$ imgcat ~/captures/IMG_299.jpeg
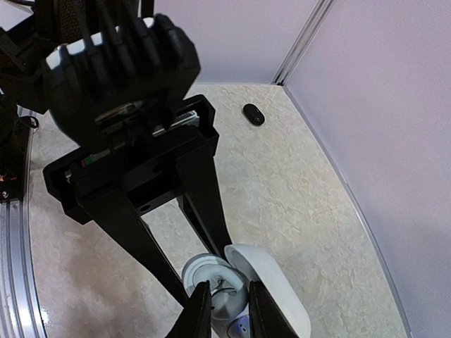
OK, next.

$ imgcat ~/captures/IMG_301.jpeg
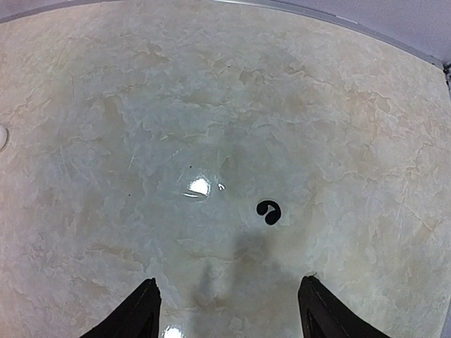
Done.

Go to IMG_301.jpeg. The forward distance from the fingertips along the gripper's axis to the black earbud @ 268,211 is 5.8 inches.
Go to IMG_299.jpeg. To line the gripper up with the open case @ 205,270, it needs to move 0.4 inches left.
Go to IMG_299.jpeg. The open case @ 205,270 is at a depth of 3.8 inches.
